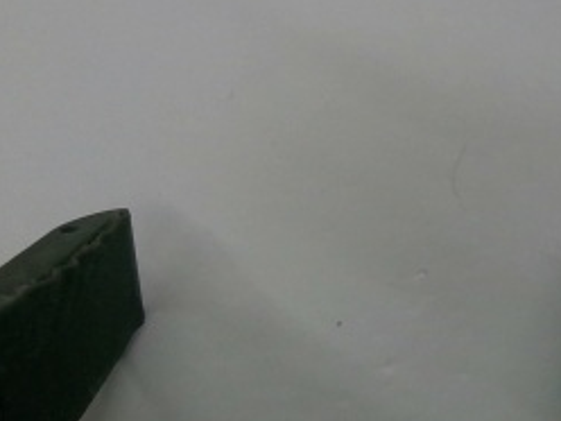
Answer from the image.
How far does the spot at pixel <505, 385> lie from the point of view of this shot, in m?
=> 0.101 m.
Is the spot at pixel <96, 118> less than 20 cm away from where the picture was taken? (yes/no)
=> Yes.
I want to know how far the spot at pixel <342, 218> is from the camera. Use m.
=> 0.118 m.
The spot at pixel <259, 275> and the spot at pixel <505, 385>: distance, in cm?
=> 5.9 cm.
